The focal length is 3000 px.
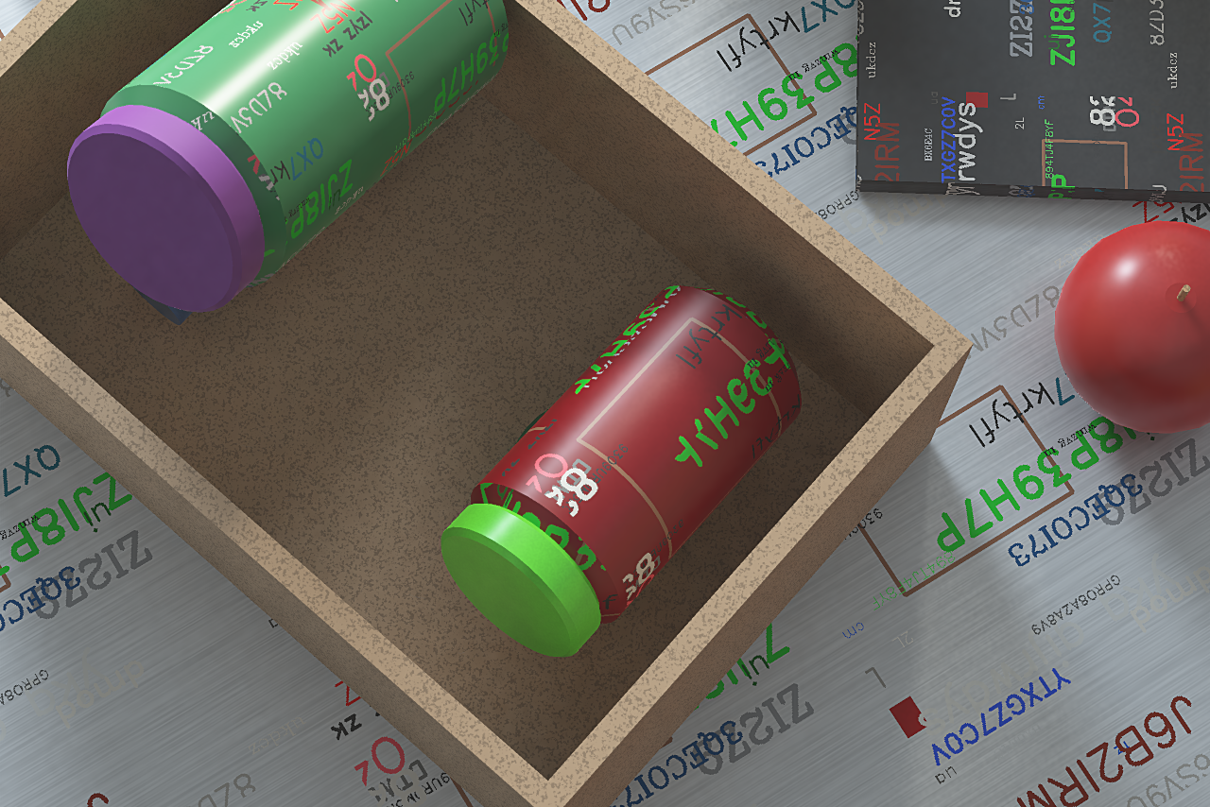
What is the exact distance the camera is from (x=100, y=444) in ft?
3.244

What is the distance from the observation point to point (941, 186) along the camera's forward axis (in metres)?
1.075

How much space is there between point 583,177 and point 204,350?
0.149 meters

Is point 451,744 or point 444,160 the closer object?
point 451,744

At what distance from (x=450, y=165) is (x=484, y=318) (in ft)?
0.194

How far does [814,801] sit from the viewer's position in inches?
40.31

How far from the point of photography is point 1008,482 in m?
1.055

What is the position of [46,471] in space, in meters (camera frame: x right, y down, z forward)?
(-0.196, 0.024, 1.053)

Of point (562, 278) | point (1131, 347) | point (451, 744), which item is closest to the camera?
point (451, 744)

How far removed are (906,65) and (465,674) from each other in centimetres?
27.2

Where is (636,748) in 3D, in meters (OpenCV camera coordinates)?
(0.010, 0.111, 0.962)

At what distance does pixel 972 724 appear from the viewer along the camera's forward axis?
3.384ft

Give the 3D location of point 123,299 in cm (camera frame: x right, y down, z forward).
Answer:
(-17.1, -3.7, 106.7)

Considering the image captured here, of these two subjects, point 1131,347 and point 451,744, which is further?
point 1131,347

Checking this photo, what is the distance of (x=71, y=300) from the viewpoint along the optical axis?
42.00 inches

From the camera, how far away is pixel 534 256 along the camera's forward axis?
3.519 feet

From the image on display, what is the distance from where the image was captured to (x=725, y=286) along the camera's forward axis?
1.057 metres

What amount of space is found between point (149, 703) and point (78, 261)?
162 mm

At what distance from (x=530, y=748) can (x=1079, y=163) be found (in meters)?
0.287

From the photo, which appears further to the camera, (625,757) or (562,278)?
(562,278)

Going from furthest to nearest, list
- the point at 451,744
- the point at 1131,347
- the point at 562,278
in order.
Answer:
the point at 562,278 → the point at 1131,347 → the point at 451,744

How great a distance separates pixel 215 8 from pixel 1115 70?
0.325m

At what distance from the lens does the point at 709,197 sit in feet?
3.247
